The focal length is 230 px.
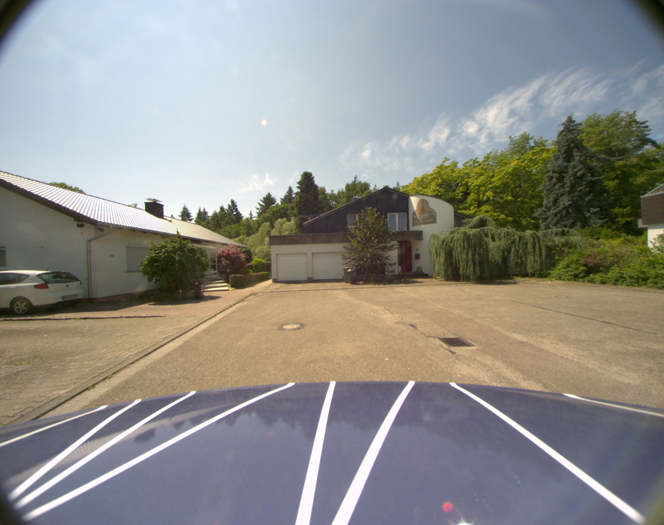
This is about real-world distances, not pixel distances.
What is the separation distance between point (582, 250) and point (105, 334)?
70.4 ft

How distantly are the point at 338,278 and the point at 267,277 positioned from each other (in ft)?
40.2

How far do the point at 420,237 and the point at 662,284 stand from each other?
36.2 ft

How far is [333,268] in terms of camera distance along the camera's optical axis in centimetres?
1788

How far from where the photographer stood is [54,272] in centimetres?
1042

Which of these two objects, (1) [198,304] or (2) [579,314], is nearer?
(2) [579,314]

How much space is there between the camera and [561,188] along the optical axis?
25.6 meters

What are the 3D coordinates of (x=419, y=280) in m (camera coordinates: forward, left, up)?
(16.23, -5.99, -1.08)

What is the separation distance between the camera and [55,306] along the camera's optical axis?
28.0 ft

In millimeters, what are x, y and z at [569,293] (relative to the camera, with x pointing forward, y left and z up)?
(9539, -9659, -1143)

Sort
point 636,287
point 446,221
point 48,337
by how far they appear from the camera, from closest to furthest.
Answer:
1. point 48,337
2. point 636,287
3. point 446,221

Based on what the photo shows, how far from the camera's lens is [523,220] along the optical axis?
3540 cm

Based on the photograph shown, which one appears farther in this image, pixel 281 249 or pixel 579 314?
pixel 281 249

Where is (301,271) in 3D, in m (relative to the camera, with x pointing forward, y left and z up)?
(17.91, 2.41, -0.51)

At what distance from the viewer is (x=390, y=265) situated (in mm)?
16182

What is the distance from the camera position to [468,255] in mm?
13142

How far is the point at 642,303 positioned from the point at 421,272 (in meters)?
11.2

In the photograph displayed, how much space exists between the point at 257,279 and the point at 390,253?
12427 mm

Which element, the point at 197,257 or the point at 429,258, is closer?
the point at 197,257

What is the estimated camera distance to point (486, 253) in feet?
42.6

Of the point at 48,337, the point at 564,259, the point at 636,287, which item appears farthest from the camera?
the point at 564,259

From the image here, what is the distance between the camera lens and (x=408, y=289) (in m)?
12.9

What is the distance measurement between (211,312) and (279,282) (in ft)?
30.1
